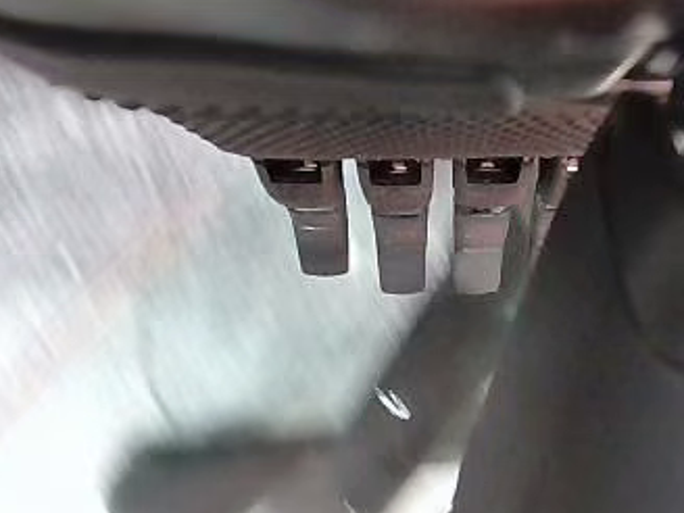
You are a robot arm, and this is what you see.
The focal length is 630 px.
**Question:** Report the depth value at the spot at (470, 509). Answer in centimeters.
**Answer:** 8.0 cm

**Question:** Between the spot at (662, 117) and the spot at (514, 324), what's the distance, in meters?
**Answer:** 0.029 m

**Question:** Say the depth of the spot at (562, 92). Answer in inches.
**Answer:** 2.6 in

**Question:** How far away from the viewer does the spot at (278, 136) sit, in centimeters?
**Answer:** 8.7 cm

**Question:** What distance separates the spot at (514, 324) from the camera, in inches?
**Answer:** 3.0 in

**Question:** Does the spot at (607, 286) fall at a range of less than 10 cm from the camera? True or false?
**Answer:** true

